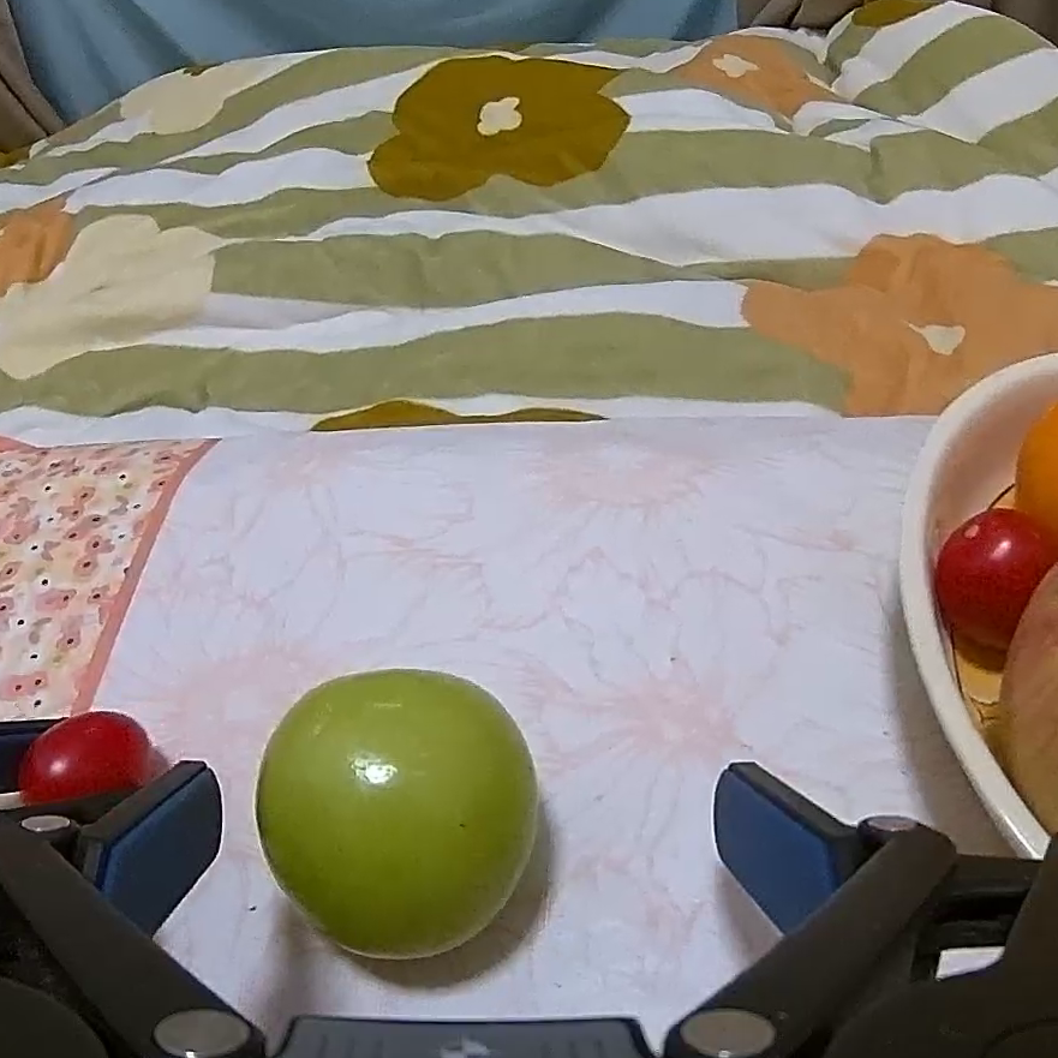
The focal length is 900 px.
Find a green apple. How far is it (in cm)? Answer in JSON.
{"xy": [398, 811], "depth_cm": 15.2}
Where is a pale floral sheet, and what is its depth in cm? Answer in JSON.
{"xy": [628, 592], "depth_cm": 23.1}
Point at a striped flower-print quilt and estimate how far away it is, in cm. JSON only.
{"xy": [449, 221], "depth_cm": 72.8}
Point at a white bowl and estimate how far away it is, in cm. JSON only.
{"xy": [936, 497], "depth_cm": 19.7}
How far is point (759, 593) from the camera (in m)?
0.223
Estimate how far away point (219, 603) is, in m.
0.251
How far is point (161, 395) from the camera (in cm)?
67.7
